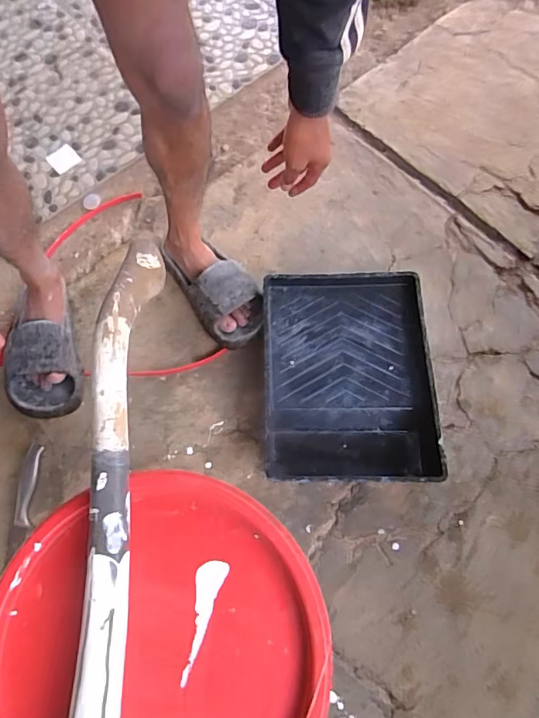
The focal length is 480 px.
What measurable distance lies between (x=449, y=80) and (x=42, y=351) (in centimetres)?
102.2

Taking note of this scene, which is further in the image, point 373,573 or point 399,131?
point 399,131

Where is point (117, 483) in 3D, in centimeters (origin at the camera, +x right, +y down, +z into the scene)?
(-13.7, 11.2, 41.1)

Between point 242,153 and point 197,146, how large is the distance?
0.402 meters

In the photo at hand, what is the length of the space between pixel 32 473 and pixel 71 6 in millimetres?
1135

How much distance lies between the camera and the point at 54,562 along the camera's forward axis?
0.427 m

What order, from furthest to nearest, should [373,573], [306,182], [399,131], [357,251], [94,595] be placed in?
[399,131]
[357,251]
[373,573]
[306,182]
[94,595]

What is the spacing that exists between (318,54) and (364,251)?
1.695 feet

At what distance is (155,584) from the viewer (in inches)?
16.62

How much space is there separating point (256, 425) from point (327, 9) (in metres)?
0.590

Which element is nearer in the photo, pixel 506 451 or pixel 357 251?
pixel 506 451

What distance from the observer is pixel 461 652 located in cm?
71.0

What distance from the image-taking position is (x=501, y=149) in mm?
1008

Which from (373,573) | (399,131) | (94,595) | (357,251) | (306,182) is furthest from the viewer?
(399,131)

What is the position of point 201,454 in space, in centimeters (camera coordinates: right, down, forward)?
(-12.1, 16.6, 81.1)

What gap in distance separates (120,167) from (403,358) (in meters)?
0.708

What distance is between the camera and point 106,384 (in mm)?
429

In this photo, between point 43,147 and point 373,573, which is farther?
point 43,147

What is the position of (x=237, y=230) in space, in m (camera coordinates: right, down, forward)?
(-0.071, -0.258, 0.965)

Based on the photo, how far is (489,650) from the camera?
2.331ft

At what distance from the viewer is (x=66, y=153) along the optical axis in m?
1.018

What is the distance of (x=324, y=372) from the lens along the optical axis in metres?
0.845

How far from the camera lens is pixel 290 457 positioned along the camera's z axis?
818 millimetres
